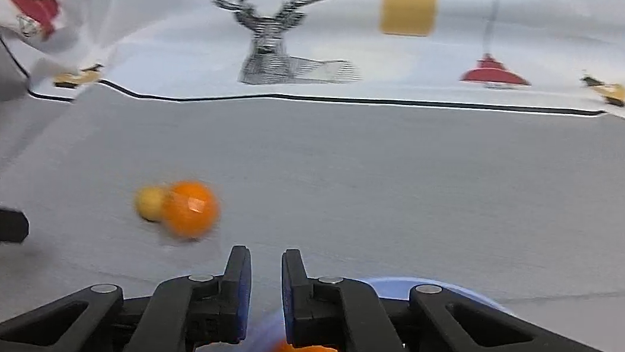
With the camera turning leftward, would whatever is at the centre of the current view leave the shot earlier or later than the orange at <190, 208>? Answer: earlier
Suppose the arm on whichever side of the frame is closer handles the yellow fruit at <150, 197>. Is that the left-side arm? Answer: yes
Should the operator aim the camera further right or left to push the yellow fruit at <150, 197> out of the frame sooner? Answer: right
